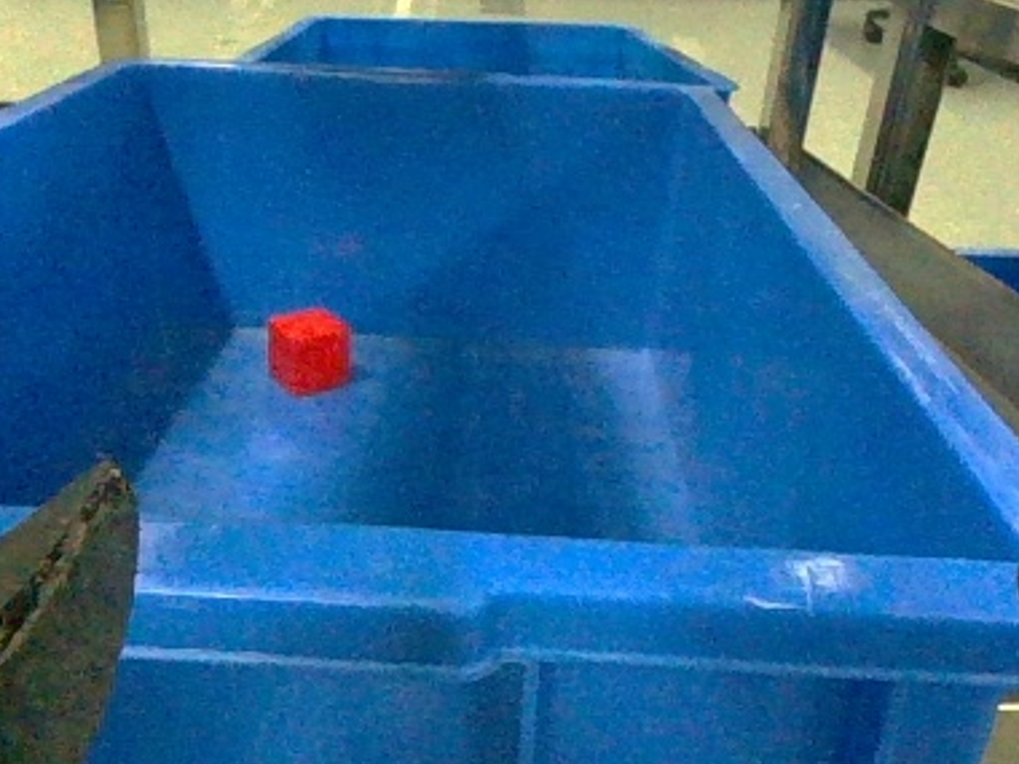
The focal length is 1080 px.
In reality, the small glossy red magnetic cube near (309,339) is 0.04 m wide.
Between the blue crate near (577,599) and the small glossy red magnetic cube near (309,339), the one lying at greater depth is the small glossy red magnetic cube.
